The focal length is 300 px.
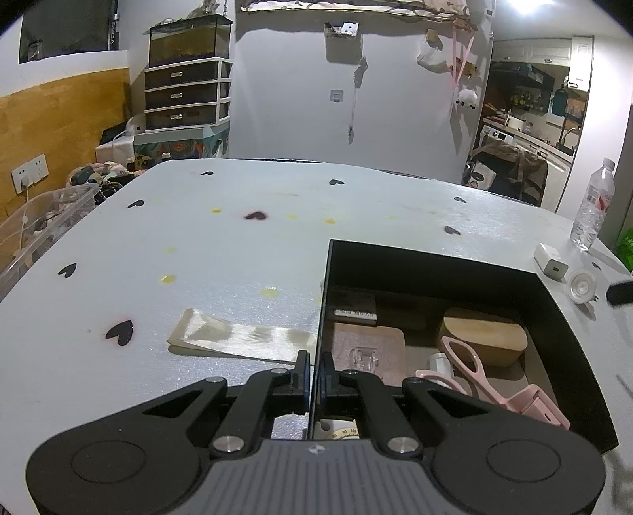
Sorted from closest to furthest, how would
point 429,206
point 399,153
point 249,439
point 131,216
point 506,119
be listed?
point 249,439 → point 131,216 → point 429,206 → point 399,153 → point 506,119

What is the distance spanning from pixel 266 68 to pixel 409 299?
1.26 metres

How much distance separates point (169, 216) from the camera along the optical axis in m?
0.38

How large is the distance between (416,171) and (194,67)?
1068mm

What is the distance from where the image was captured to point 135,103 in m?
1.04

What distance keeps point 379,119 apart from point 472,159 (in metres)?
0.49

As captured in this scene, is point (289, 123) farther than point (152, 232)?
Yes

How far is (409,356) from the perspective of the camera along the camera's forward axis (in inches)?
8.82

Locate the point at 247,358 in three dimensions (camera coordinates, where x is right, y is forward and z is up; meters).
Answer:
(-0.051, 0.214, -0.052)

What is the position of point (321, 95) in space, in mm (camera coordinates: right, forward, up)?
(27, 1081, 835)

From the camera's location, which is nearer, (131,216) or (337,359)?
(337,359)

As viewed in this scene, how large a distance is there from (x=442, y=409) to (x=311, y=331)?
0.17m

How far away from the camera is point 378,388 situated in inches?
3.42

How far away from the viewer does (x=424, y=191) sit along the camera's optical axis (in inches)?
21.10

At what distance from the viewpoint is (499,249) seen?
0.39m

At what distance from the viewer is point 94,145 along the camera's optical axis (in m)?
0.88

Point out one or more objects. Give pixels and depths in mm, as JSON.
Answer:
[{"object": "box", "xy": [435, 262], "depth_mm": 223}, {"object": "white charger", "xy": [550, 264], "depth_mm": 343}, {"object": "cream satin strip", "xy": [241, 337], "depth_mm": 227}, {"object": "table", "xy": [237, 254], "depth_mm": 318}, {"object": "tan wooden oval block", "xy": [485, 337], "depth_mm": 212}]

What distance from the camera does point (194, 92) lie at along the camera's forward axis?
2.891 ft
